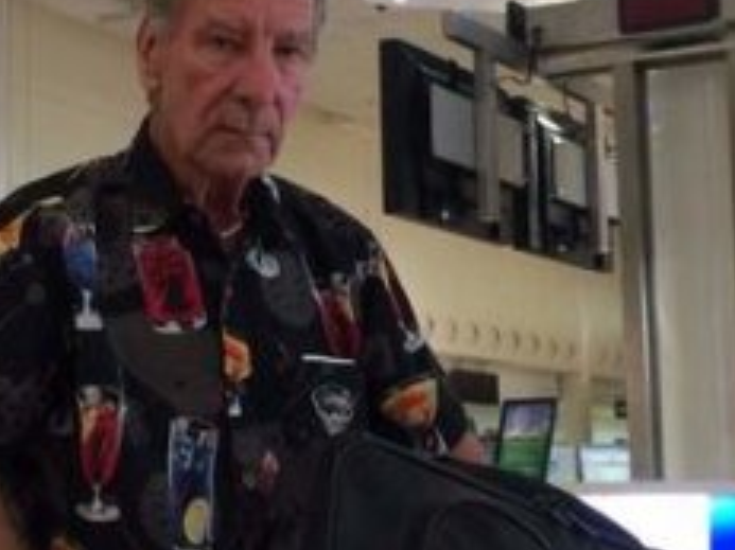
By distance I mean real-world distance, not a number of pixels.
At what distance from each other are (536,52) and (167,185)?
3823mm

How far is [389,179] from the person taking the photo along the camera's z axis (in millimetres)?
4664

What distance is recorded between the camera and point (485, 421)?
18.6 m

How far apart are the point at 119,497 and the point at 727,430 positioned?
4180mm

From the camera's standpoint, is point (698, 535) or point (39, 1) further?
point (39, 1)

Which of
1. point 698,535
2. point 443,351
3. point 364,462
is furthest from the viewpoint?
point 443,351

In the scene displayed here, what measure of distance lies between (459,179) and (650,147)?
2.73 feet

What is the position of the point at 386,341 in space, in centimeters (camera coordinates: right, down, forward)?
(2, 6, 145)

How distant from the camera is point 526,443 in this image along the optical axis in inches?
288

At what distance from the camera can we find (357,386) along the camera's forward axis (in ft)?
4.64

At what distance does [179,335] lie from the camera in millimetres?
1306

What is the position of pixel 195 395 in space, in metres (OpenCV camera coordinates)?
(-0.14, 0.10, 1.29)

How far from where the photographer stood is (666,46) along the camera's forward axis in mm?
5057

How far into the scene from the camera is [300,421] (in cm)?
135

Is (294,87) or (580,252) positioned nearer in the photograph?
(294,87)

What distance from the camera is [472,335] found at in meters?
18.6

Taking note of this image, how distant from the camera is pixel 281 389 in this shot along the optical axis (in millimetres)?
1344

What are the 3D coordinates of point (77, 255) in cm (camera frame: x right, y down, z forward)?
(-23, -2, 129)

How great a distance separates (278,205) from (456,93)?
3.42 m

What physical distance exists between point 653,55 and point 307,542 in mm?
4468

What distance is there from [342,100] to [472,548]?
14807 millimetres

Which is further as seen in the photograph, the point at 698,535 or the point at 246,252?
the point at 698,535

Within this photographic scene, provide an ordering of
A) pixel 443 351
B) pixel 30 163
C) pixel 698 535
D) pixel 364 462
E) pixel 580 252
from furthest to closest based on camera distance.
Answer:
pixel 443 351 → pixel 30 163 → pixel 580 252 → pixel 698 535 → pixel 364 462
